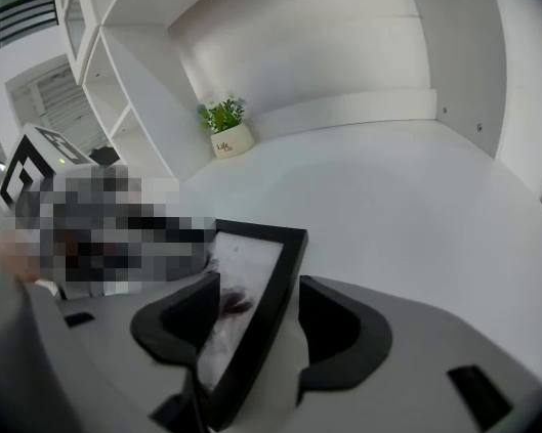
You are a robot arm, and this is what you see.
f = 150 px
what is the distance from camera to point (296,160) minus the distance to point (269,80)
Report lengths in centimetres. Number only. -8.7
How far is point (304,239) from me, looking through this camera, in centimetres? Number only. 13.2
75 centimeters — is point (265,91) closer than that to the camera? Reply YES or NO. YES.
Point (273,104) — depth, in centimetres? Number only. 41.9
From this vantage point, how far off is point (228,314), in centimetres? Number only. 10.1
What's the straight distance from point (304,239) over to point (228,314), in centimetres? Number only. 8.4
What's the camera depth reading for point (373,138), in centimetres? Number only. 25.5
